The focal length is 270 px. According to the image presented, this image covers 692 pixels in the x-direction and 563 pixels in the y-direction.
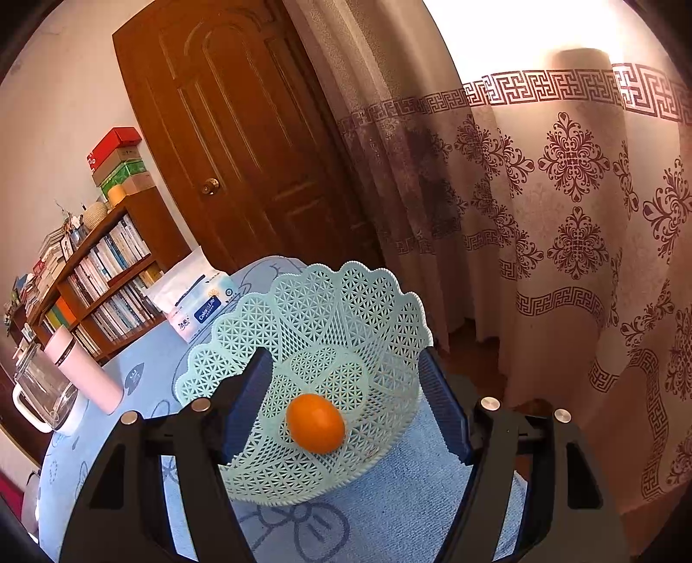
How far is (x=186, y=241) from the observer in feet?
3.548

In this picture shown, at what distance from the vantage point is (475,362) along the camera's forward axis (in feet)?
2.775

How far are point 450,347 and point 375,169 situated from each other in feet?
2.294

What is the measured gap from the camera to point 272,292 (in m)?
0.275

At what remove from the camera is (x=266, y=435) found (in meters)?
0.188

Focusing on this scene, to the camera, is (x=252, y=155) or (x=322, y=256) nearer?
(x=252, y=155)

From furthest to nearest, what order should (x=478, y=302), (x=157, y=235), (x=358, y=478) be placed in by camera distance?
(x=157, y=235) → (x=478, y=302) → (x=358, y=478)

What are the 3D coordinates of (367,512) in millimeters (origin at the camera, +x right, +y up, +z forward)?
(15, -139, 117)

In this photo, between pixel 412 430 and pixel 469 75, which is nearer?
pixel 412 430

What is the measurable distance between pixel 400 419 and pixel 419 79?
0.688 m

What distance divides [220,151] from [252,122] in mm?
180

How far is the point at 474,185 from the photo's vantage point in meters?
0.612

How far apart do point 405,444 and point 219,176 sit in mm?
1155

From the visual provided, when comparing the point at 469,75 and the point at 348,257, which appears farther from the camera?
the point at 348,257

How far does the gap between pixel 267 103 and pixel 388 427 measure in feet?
3.760

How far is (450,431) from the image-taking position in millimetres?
73

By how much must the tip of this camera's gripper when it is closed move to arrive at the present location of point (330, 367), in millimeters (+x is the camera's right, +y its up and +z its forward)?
(-12, -37, 98)

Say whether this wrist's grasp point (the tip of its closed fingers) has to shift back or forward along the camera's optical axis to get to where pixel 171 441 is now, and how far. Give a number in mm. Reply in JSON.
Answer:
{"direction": "back", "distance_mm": 71}

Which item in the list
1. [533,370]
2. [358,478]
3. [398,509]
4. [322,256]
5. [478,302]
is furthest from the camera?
[322,256]

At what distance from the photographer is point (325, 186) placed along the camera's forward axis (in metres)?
1.075

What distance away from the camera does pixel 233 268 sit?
118.5 centimetres

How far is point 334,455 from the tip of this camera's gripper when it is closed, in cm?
8.0

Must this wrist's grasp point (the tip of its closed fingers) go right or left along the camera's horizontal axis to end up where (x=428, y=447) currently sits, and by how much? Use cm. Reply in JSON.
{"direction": "right", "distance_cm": 5.3}

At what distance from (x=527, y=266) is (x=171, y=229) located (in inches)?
49.95

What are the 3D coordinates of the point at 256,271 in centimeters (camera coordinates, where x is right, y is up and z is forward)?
(-15.6, 2.3, 46.4)

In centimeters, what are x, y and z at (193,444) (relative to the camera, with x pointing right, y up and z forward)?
(-4.0, -4.3, 5.3)

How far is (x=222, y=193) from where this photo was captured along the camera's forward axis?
1020 mm
